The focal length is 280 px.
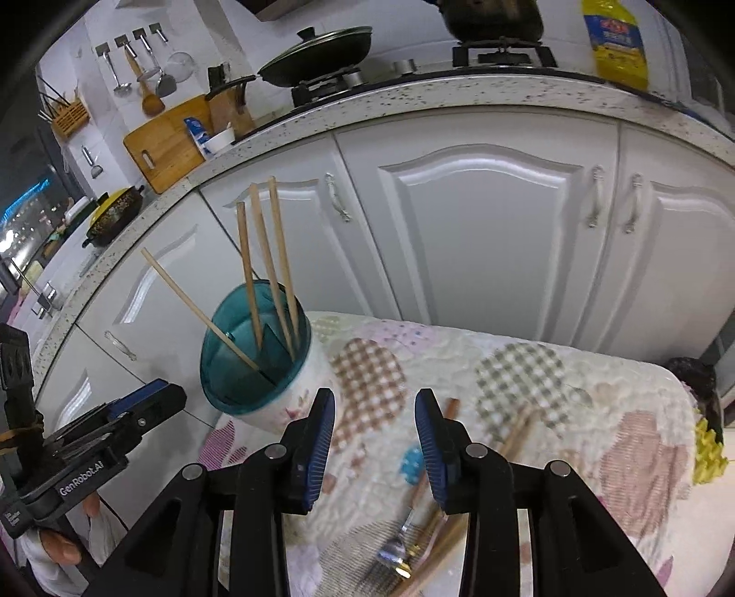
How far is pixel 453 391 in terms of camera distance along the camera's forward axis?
0.274 metres

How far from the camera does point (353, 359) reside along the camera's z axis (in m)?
0.340

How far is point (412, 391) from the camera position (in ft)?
0.949

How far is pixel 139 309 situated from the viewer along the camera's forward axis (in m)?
0.505

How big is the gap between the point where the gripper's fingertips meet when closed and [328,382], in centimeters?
13.4

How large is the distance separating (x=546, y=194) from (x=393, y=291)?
0.409m

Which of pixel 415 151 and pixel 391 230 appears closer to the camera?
pixel 415 151

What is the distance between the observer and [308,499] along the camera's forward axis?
0.068m

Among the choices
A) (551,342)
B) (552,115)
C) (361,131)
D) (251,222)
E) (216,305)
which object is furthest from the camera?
(216,305)

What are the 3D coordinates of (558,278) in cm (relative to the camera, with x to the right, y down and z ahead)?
(34.9, -8.9, 43.5)

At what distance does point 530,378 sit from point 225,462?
0.369 metres

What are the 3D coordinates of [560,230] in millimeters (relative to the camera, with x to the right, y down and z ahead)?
(306, -154, 364)

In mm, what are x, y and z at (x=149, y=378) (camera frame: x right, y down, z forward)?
(-552, 132, 541)

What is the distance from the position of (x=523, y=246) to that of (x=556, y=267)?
0.077 metres

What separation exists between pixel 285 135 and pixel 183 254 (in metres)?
0.420

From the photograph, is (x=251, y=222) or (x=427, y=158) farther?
(x=251, y=222)

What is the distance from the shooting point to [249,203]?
22.78 inches

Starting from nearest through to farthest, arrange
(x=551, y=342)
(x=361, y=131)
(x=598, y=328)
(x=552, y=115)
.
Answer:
(x=552, y=115)
(x=361, y=131)
(x=598, y=328)
(x=551, y=342)

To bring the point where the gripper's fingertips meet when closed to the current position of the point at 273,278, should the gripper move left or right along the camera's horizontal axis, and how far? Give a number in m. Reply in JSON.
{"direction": "left", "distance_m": 0.087}

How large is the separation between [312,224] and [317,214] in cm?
3.4

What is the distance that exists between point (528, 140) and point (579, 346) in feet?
1.616

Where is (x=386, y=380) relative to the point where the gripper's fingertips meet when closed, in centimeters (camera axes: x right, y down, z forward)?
(1.7, 2.4, 17.8)

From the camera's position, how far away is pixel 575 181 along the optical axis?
0.945 feet

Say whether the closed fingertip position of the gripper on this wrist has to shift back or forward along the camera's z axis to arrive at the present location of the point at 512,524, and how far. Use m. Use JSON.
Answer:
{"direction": "back", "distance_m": 0.081}

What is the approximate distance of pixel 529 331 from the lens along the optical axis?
581 millimetres

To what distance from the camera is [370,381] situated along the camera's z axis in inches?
12.31

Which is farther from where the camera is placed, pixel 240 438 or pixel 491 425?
pixel 240 438
